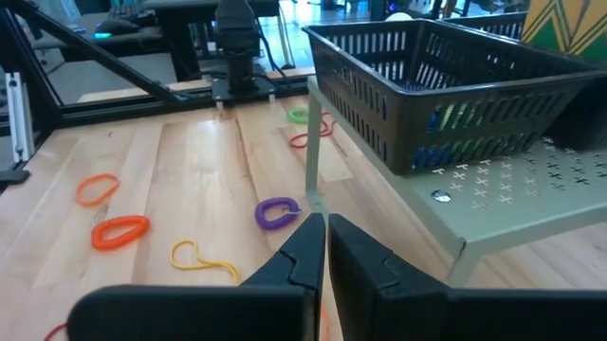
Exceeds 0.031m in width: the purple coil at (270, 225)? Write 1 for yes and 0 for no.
1
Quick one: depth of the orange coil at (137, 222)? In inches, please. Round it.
~14in
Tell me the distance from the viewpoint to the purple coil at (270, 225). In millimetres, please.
~345mm
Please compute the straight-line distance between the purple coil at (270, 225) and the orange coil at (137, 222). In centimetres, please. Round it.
~16cm
